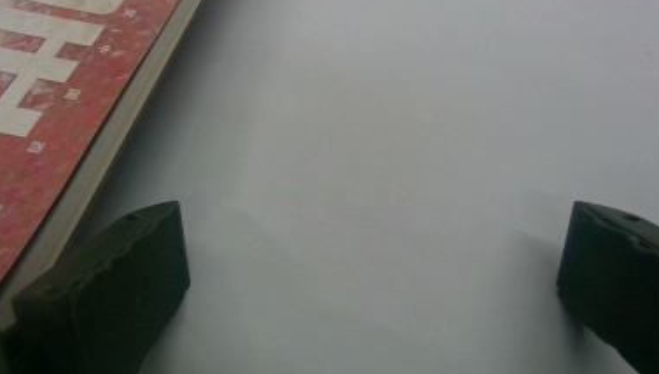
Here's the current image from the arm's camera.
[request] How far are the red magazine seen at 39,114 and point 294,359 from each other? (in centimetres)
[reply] In the real scene, the red magazine seen at 39,114 and point 294,359 are separated by 7.7 cm, point to point.
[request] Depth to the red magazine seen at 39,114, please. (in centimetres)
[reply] From where the picture was taken, the red magazine seen at 39,114 is about 8.2 cm away.
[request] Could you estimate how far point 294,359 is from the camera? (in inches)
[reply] Seen from the camera, point 294,359 lies at a depth of 3.4 in.
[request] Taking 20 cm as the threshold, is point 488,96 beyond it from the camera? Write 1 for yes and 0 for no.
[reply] 0
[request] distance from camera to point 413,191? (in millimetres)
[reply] Along the camera's viewing axis, point 413,191 is 107 mm out.
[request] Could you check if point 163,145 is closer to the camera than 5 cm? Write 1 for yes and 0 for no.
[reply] 0
